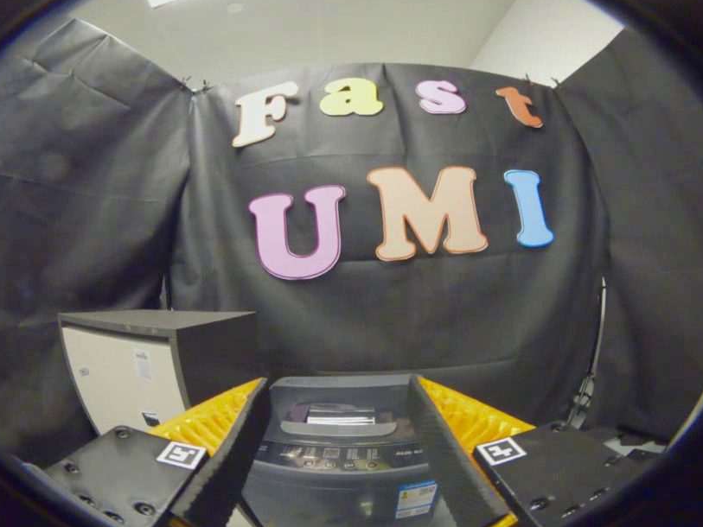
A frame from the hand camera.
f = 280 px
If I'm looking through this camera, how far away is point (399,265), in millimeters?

812

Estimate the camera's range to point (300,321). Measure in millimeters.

808

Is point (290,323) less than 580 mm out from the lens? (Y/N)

N.

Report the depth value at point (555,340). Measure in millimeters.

758

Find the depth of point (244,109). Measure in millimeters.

886

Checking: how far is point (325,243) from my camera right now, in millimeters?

818

